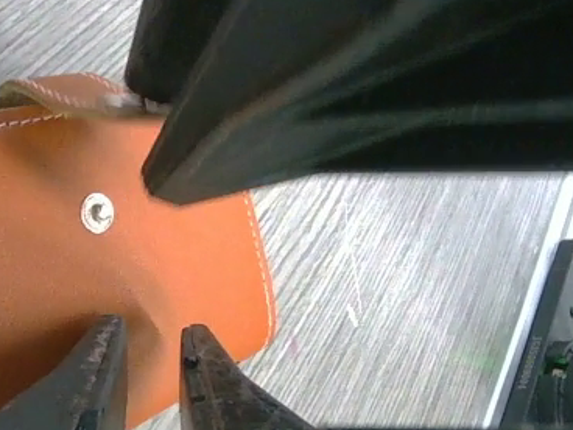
Query: Need depth of point (298,30) from the camera. A rough figure will do. Write numbers in words.
Result: eight centimetres
Query: Need depth of point (276,116) from the camera. A rough figure will do. Write numbers in words.
Result: nine centimetres
Query: Need depth of point (527,134) from the camera. A rough figure will do. Write numbers in words.
Result: ten centimetres
